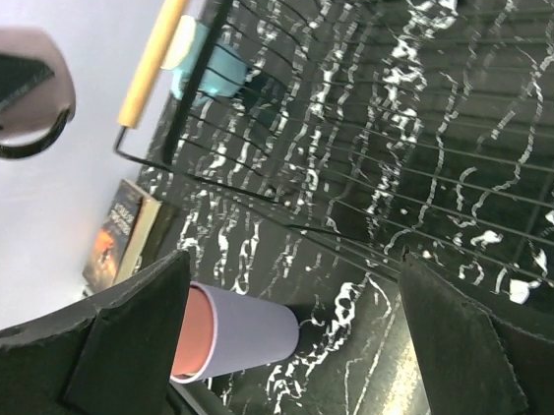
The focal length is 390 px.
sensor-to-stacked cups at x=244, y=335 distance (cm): 34.8
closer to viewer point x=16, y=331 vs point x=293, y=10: point x=16, y=331
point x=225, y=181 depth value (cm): 57.3
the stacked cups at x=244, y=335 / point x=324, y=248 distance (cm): 13.1
